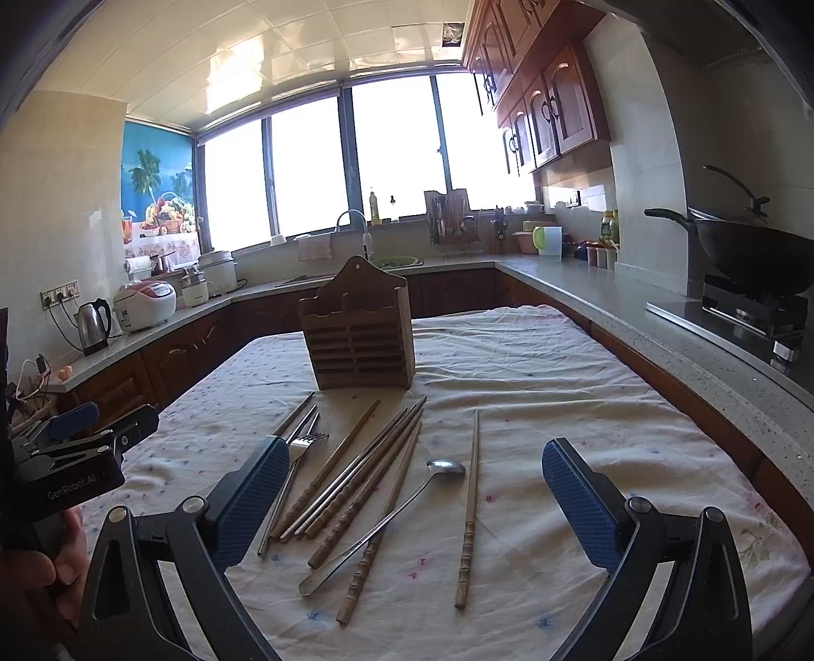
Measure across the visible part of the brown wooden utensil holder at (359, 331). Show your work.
Actual size ≈ 19.1 cm
Edge pixels: (350, 258), (360, 387)
Size in pixels = √((360 − 350)² + (387 − 258)²) = 129 px
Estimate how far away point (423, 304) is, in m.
1.50
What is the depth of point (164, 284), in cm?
110.7
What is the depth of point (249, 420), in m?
0.38
